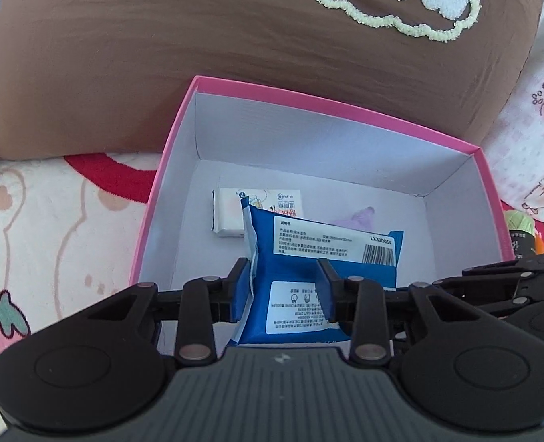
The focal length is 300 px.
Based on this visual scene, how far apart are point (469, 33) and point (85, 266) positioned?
40.1 centimetres

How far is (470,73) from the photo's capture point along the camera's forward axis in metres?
0.208

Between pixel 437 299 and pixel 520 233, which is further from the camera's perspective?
pixel 520 233

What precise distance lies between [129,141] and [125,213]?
0.069m

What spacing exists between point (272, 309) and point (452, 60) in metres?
0.251

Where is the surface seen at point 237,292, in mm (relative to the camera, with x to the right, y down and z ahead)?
(-13, 28, 115)

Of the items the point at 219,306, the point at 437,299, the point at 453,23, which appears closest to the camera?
the point at 437,299

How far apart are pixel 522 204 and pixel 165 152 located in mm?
531

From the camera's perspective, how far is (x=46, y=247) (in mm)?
223

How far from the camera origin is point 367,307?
0.082 m

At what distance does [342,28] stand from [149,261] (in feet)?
0.713

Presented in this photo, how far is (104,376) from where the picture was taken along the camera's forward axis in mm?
49

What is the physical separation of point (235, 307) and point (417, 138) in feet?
0.743

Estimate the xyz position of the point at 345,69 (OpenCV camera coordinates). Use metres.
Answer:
(0.060, -0.122, 0.215)

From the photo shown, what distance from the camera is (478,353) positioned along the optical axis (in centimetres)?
5.1

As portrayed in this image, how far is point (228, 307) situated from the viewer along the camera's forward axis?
10.7 centimetres

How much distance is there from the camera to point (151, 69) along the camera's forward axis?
20.3cm

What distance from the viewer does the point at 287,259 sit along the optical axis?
0.523 ft

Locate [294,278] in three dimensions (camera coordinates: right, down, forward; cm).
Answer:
(1.2, 3.1, 15.9)

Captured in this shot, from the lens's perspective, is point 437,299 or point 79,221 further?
point 79,221

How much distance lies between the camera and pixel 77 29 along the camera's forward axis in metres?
0.172

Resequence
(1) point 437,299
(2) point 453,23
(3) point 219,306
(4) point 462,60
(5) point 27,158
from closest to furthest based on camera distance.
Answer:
(1) point 437,299
(3) point 219,306
(2) point 453,23
(4) point 462,60
(5) point 27,158
